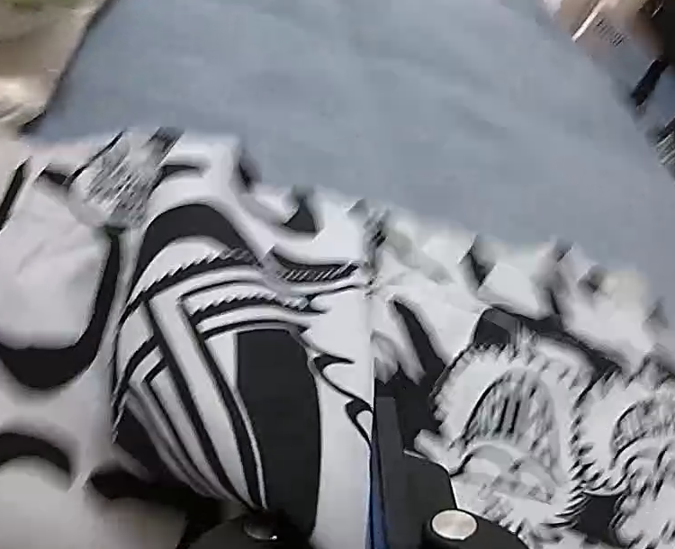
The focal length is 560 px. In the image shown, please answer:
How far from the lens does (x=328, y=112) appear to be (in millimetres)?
363

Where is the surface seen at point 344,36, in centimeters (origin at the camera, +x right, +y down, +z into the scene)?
(0.5, -20.4, 44.7)

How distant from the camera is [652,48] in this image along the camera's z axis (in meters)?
0.97

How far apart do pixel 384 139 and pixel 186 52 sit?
14.7 centimetres

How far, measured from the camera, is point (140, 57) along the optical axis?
320mm

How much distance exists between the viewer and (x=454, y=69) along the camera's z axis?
19.73 inches

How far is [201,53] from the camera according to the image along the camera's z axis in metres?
0.35

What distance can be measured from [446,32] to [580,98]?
210 mm

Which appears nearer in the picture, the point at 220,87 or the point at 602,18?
the point at 220,87

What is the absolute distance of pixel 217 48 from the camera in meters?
0.36

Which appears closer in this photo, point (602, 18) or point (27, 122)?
point (27, 122)

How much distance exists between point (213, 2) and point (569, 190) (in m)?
0.34

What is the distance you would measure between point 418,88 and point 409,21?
5.52 inches

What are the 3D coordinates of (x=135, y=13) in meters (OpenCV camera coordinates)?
(-0.145, -0.186, 0.347)

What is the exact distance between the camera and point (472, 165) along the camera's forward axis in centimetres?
40.5

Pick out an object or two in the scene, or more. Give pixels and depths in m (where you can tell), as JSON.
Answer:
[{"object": "garment", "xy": [7, 297]}, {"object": "grey-blue bedspread", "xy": [349, 27], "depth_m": 0.465}]

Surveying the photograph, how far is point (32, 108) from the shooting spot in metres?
0.23

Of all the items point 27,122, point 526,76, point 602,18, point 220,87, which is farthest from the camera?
point 602,18
